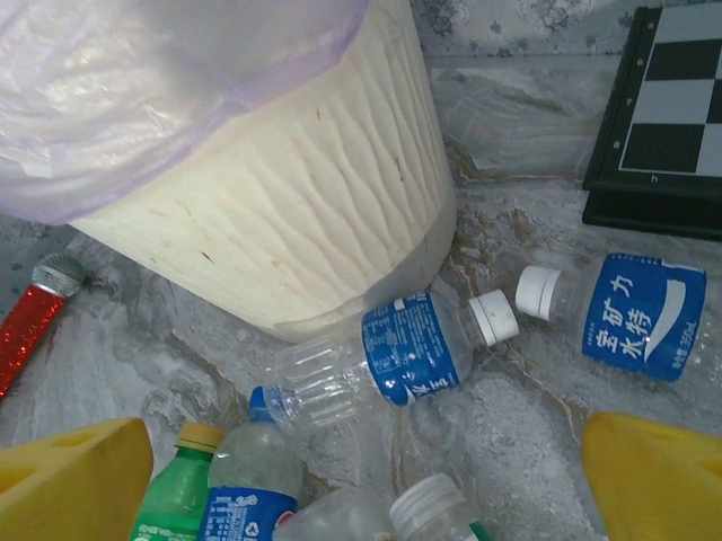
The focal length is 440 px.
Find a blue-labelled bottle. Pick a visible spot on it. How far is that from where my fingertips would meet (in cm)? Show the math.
Where the fingertips would meet: pixel (367, 437), depth ≈ 9.3 cm
Blue-labelled bottle: pixel (643, 315), depth ≈ 21.4 cm
Forward = object depth - fingertip depth = 21.4 - 9.3 = 12.1 cm
Right of the fingertips ≈ 13.7 cm
Down from the fingertips ≈ -1.4 cm
Straight-line distance = √(forward² + right² + down²) = √(12.1² + 13.7² + (-1.4)²) = 18.3 cm
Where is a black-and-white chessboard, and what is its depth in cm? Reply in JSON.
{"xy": [652, 179], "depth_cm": 26.9}
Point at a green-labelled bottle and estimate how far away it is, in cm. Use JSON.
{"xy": [174, 502], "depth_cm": 27.6}
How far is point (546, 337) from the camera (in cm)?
28.7
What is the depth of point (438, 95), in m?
0.447
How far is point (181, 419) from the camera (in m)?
0.369
